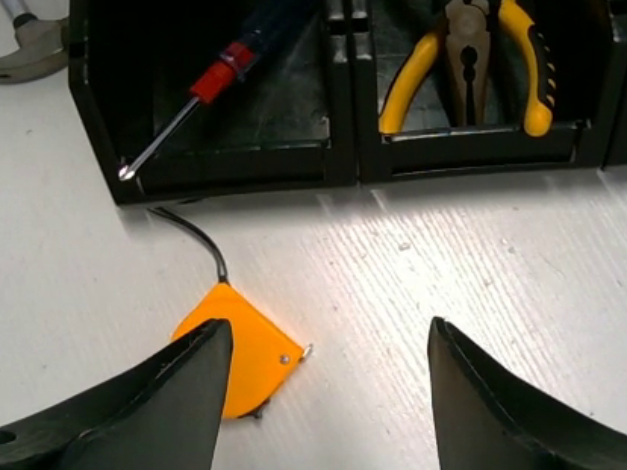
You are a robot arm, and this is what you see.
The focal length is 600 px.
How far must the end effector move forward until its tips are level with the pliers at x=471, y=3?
0.20 m
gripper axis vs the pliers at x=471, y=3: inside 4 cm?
No
